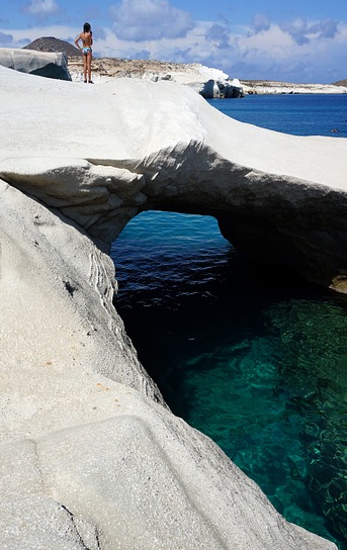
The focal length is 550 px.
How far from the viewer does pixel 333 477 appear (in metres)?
7.30

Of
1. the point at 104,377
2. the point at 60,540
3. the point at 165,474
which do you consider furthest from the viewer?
the point at 104,377

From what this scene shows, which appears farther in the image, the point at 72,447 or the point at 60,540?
the point at 72,447

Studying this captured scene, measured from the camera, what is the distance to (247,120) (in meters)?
57.2

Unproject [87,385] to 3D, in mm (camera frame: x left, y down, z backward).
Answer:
(765, 986, -4869)

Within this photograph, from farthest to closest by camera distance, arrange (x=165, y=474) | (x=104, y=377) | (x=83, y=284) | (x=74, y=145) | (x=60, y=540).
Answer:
(x=74, y=145) > (x=83, y=284) > (x=104, y=377) > (x=165, y=474) > (x=60, y=540)

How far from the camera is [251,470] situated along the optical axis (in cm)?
739

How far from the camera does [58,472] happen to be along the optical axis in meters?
3.66

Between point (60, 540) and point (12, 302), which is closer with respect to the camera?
point (60, 540)

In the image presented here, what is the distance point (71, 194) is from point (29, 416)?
4107 millimetres

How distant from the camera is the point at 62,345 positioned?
533 cm

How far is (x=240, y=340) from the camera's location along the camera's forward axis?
1085 cm

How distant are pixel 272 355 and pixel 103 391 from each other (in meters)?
6.02

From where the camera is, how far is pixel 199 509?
3.84 metres

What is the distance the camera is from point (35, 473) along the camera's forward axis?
364cm

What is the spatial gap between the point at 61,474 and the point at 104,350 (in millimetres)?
1958

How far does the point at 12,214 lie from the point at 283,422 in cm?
501

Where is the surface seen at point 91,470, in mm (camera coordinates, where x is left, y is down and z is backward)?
(551, 1317, -3671)

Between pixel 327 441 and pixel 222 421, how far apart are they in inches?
61.5

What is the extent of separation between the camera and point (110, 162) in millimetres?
8104

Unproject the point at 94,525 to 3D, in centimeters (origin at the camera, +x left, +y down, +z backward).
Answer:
(49, 155, -336)

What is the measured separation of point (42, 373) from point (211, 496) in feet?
6.27

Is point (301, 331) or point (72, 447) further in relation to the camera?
point (301, 331)
